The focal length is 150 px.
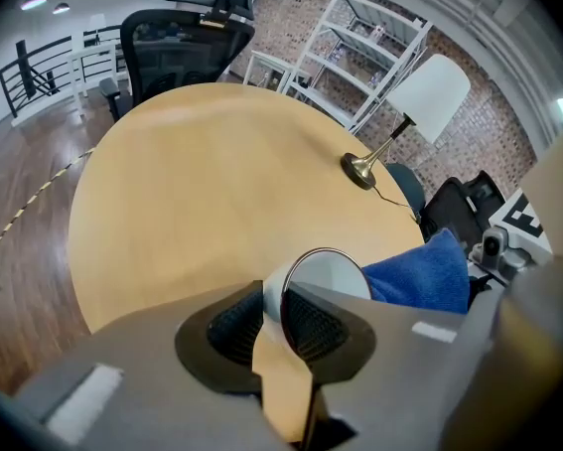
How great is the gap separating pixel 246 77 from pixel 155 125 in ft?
8.083

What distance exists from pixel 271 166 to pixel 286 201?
78mm

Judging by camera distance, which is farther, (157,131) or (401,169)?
(401,169)

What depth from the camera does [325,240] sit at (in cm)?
24.2

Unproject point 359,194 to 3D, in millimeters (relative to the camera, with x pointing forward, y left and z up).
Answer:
(365, -206, 79)

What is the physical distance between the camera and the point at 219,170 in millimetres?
210

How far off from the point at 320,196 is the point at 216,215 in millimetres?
195

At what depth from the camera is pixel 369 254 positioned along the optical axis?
281 mm

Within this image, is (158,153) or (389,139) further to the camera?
(389,139)

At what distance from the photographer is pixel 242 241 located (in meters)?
0.182

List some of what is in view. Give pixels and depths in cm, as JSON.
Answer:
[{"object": "white mug", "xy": [324, 271], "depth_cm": 12.5}]

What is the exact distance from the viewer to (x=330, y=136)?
1.548ft

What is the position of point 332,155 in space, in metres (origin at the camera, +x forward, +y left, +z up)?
(0.398, -0.149, 0.200)

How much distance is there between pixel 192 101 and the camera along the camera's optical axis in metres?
0.255

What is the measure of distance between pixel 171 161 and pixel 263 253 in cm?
19.2

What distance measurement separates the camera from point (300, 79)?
1.564 m

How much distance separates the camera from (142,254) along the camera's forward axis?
12.2cm
